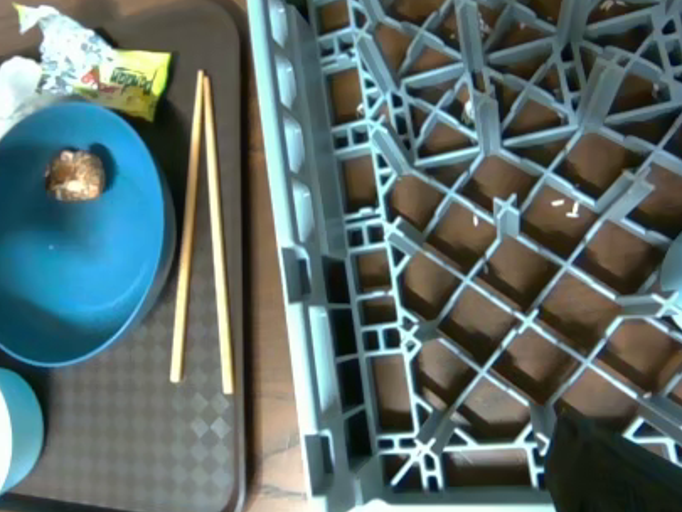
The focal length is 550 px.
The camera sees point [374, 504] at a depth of 12.8 inches.
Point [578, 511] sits 3.5 inches from the camera.
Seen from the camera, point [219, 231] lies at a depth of 15.6 inches.
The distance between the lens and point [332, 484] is 10.8 inches.
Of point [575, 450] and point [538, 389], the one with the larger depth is point [538, 389].
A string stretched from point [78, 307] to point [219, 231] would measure 5.7 inches.
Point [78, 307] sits 16.9 inches from the camera.
